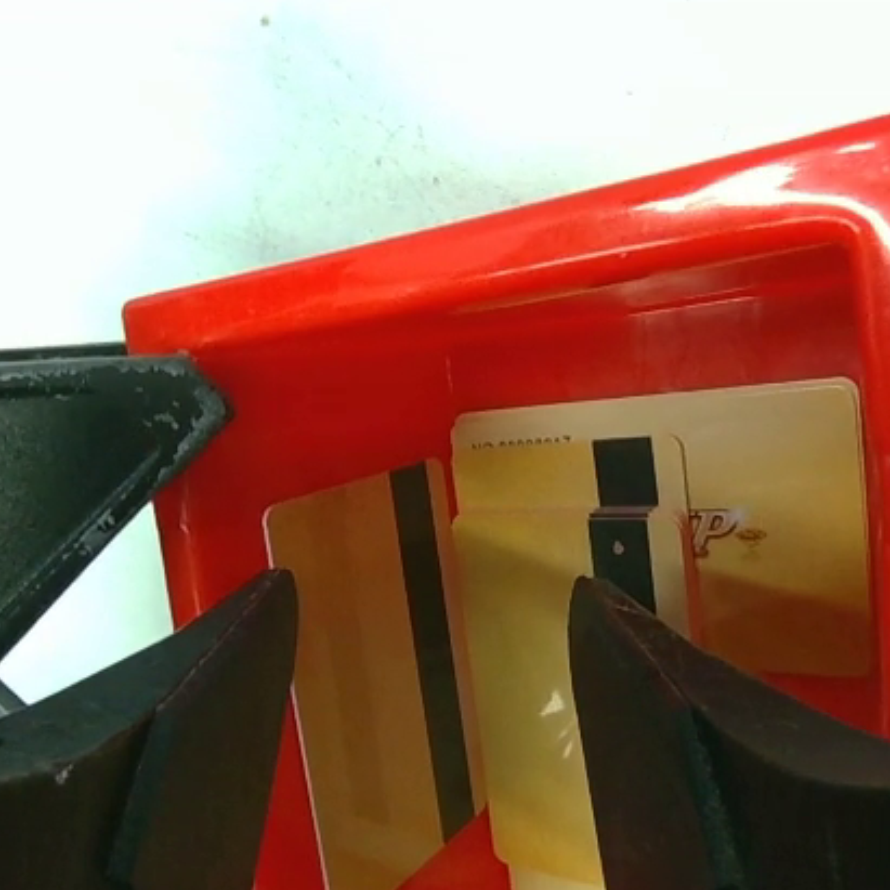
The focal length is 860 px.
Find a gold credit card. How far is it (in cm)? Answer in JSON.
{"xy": [380, 687], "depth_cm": 17.1}
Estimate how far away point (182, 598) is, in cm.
14.2
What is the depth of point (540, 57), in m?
0.18
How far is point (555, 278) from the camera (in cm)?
10.6
